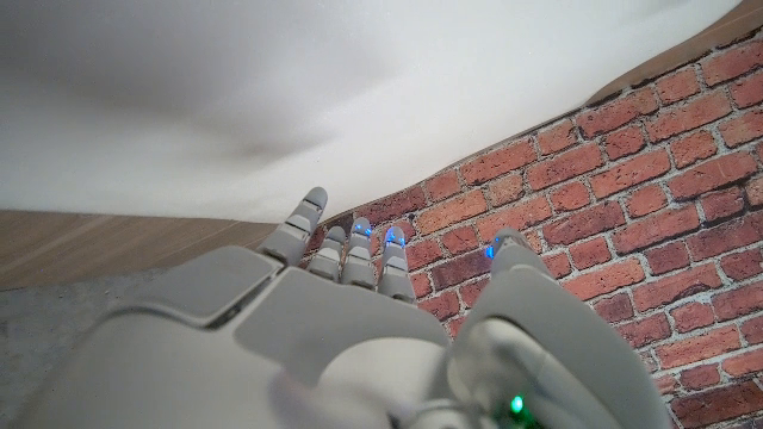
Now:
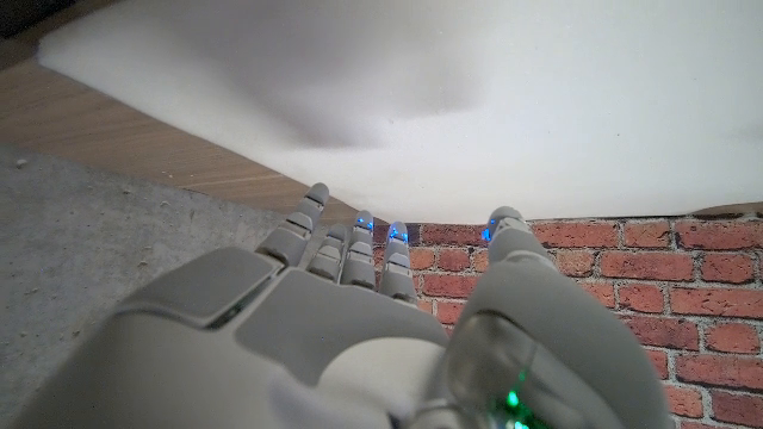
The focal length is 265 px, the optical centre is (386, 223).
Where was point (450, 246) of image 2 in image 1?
[389, 221]
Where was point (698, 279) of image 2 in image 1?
[607, 161]
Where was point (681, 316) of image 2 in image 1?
[605, 199]
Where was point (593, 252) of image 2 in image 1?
[519, 172]
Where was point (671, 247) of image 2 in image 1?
[579, 141]
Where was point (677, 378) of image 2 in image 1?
[618, 254]
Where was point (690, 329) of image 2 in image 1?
[615, 207]
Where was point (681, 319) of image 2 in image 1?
[606, 202]
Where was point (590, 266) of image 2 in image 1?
[521, 186]
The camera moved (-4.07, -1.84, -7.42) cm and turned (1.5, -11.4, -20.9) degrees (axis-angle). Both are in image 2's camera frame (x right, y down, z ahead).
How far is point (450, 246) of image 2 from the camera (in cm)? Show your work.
In image 1: (389, 221)
Lens distortion: small
With the camera's turn undone = (389, 221) rotated by (-1.5, 11.4, 20.9) degrees = (441, 239)
Disparity in x = 441 - 450 = -9 px, too small to triangulate
Depth ≈ 77.9 cm
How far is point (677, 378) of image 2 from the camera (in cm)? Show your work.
In image 1: (618, 254)
Lens distortion: small, but non-square pixels can throw off triangulation
Depth ≈ 59.0 cm
